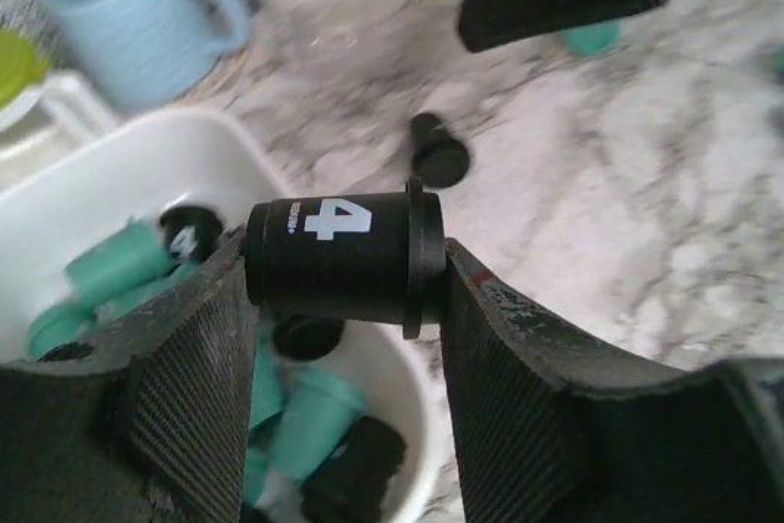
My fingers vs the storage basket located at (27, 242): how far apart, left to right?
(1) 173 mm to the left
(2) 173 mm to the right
1
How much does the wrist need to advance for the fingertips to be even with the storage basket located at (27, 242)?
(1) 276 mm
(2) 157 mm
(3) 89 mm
3
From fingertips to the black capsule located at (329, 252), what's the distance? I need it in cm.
2.0 cm
